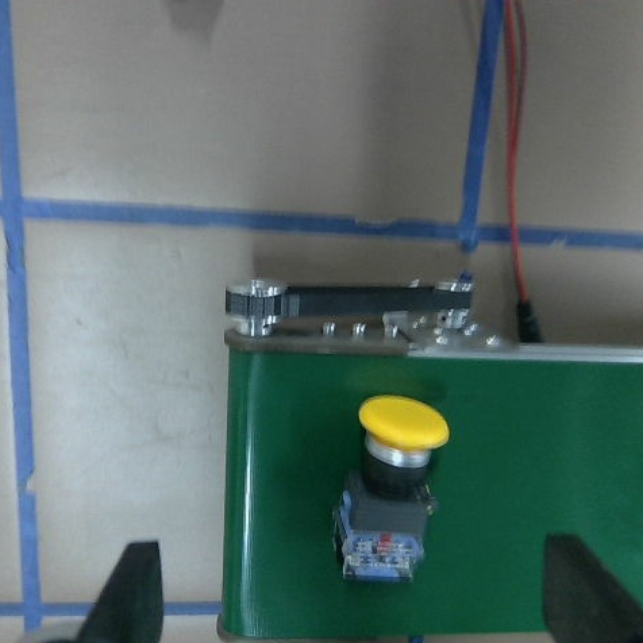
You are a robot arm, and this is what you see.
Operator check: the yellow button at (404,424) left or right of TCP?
Right
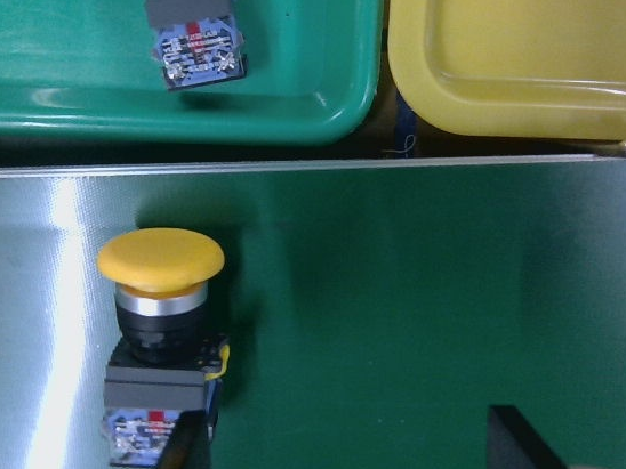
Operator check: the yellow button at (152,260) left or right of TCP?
Left
